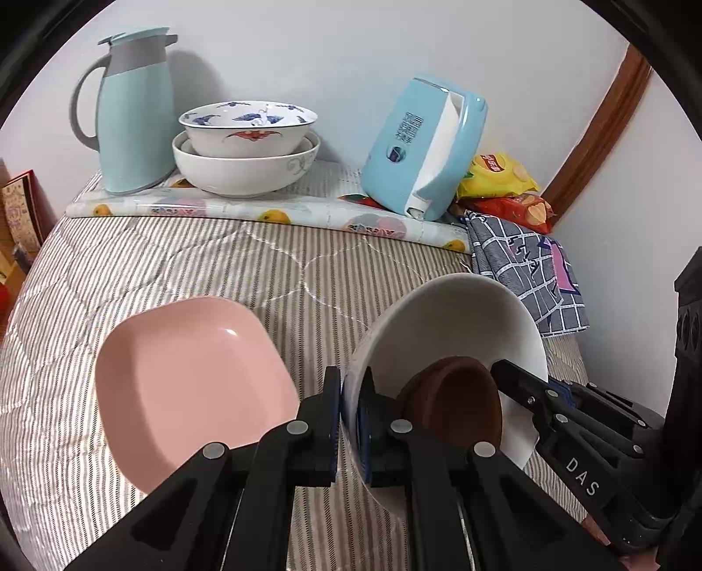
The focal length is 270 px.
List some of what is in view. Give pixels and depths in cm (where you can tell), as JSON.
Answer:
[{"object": "pink square plate", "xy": [184, 382], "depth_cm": 17.4}, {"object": "large white bowl", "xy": [451, 325], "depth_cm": 14.6}, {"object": "light blue thermos jug", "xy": [131, 110]}, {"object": "small brown bowl", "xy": [460, 404], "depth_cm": 13.0}]

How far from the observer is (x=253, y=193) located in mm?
277

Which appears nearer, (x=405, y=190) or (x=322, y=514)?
(x=322, y=514)

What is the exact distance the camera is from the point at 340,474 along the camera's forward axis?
0.599ft

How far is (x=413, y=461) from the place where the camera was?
6.3cm

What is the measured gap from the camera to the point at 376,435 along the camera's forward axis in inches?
3.01

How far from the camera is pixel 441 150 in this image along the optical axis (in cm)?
26.5

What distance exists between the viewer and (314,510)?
0.16 meters

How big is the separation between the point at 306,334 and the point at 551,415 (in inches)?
7.93

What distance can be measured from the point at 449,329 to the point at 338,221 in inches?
8.13

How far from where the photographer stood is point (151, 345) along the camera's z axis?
17.2cm

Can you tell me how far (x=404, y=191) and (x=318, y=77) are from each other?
0.757 ft

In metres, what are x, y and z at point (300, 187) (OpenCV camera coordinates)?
(-0.067, -0.170, 0.359)

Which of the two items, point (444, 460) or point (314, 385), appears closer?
point (444, 460)

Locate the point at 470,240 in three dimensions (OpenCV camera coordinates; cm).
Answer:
(17.6, -9.1, 34.8)

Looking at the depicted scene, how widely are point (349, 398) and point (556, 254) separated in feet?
1.59

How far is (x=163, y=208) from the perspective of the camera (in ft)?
0.82

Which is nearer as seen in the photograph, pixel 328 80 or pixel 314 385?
pixel 314 385
